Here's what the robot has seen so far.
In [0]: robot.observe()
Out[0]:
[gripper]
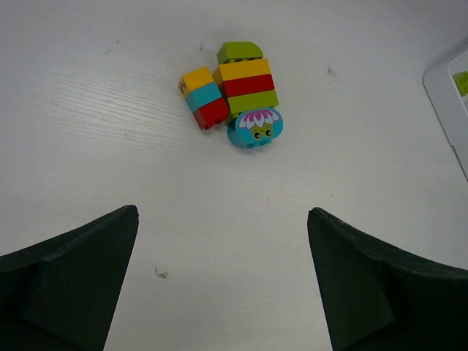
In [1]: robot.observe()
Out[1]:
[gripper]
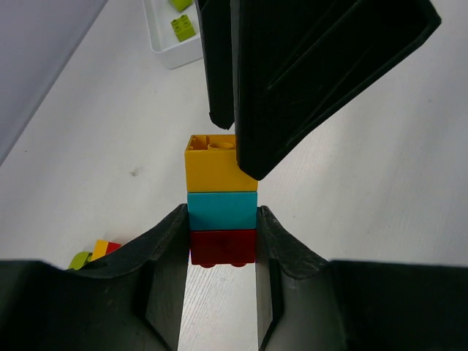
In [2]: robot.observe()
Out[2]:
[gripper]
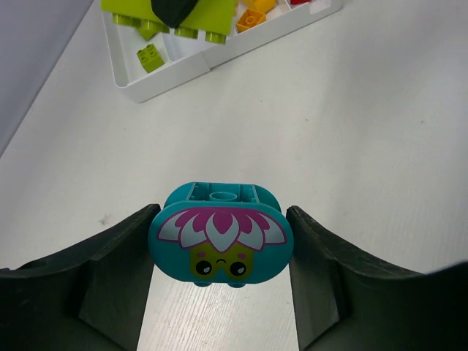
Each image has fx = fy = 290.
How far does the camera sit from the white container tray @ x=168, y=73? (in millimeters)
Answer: 405 millimetres
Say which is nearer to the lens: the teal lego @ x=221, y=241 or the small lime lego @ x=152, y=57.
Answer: the teal lego
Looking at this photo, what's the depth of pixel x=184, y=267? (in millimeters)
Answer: 120 millimetres
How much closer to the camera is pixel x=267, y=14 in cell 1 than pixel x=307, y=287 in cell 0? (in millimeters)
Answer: 301 millimetres
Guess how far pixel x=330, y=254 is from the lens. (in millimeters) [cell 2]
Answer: 84 millimetres
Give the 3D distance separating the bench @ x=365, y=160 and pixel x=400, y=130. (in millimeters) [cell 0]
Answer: 88 millimetres
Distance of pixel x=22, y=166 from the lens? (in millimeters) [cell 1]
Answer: 492 millimetres
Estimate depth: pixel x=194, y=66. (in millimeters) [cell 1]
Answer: 468 millimetres
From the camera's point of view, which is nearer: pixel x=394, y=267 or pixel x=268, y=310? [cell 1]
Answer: pixel x=394, y=267
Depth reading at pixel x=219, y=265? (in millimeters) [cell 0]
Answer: 347 millimetres
